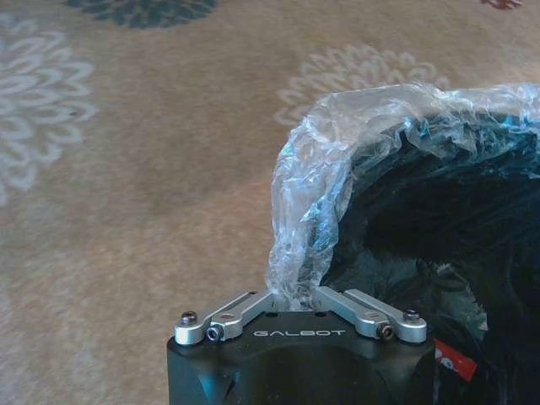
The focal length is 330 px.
distance camera the spot at pixel (281, 69)
=> It's about 66 cm away.
Give me the range from the camera to the spot at pixel (487, 12).
=> The camera is 88 cm from the spot at pixel (487, 12).
Q: distance between the spot at pixel (207, 114) and the spot at pixel (96, 145)?
=> The distance is about 19 cm.
Estimate the camera's range to the spot at pixel (218, 292).
=> Maybe 45 cm.
Depth estimate for the spot at pixel (207, 114), please.
=> The spot at pixel (207, 114) sits about 58 cm away.
The spot at pixel (177, 150) nearer to the lens than the spot at pixel (289, 24)? (yes/no)
=> yes
